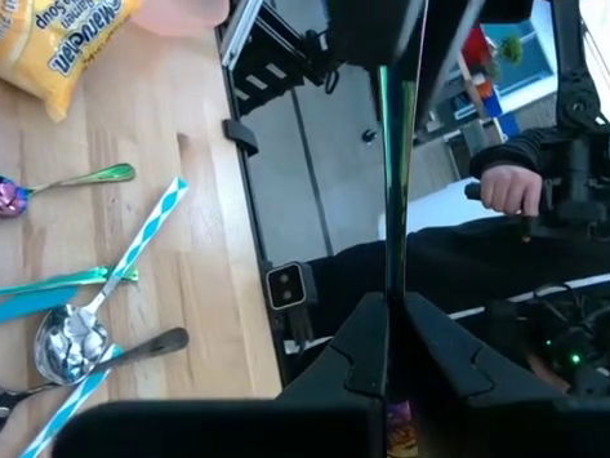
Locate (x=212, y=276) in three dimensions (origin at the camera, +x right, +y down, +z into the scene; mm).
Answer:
(-88, 46, 412)

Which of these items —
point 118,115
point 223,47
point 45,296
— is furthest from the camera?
point 223,47

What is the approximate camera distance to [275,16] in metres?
0.71

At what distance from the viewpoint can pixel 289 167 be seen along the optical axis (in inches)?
94.30

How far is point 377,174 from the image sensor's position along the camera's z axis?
3593mm

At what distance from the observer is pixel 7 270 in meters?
0.27

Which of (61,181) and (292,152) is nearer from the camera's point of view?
(61,181)

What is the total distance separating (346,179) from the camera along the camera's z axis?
300.9 cm

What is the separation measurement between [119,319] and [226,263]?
0.13 m

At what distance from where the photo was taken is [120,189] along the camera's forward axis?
0.36 m

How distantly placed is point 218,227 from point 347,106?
3337 mm

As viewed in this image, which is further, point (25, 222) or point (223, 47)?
point (223, 47)

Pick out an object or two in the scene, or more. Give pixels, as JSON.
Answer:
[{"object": "thin green utensil", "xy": [387, 179]}]

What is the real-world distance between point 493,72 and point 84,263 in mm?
3118

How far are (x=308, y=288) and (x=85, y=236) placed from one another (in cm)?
21.4

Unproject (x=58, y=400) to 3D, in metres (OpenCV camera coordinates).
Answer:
(-0.150, 0.105, 0.270)

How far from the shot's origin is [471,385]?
0.06 metres

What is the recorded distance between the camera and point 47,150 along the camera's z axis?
323mm
